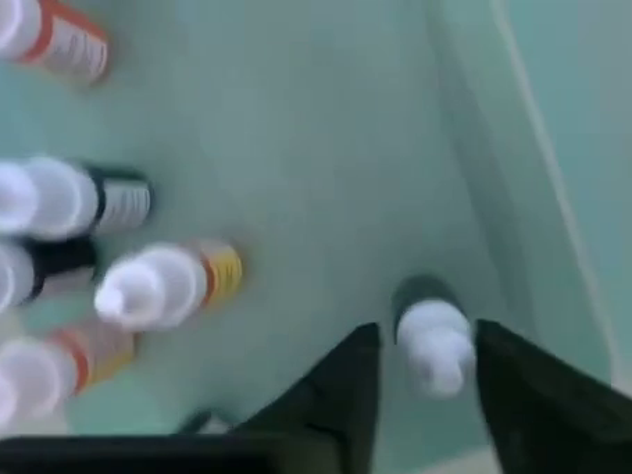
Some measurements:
With depth held fixed, what translation aligns the gripper with the small bottle at (49, 199)? In centimeters, please. -> 8.5 centimeters to the left; 3.3 centimeters up
